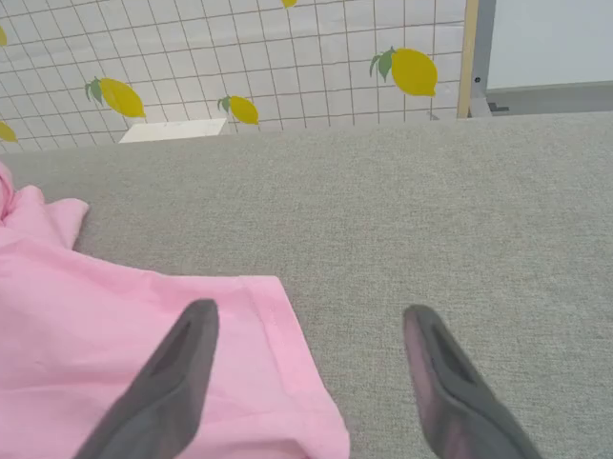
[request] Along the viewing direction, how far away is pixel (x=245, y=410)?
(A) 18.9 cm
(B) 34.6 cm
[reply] (A) 18.9 cm
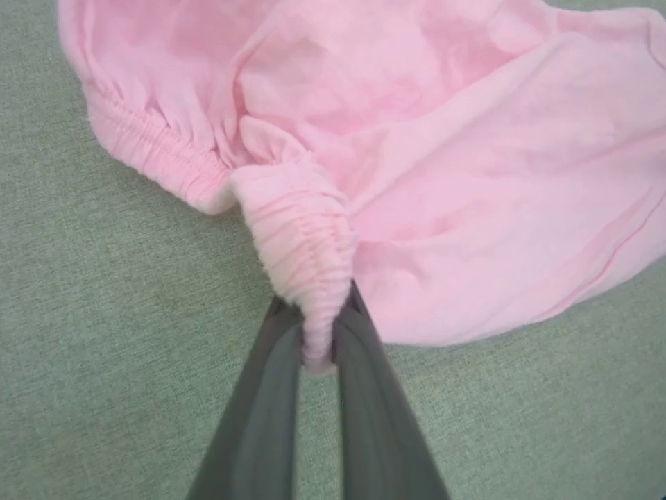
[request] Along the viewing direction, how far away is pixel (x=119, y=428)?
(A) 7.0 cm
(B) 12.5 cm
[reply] (B) 12.5 cm
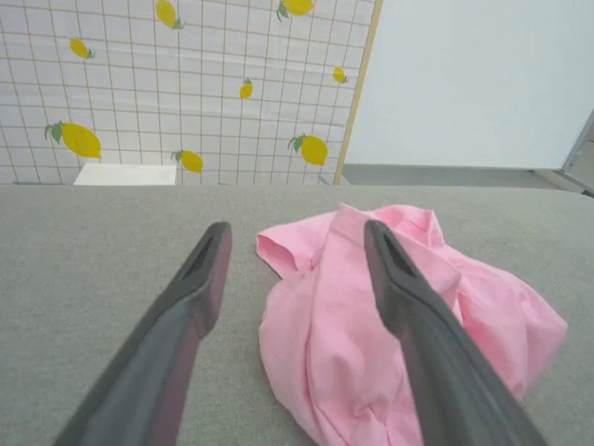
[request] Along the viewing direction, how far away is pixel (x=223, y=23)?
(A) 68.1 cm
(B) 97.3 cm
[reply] (A) 68.1 cm
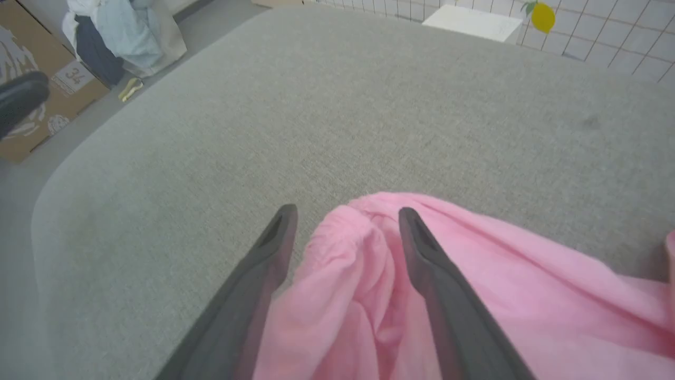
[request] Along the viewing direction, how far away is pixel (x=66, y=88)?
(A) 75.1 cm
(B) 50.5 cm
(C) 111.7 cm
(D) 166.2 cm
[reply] (C) 111.7 cm
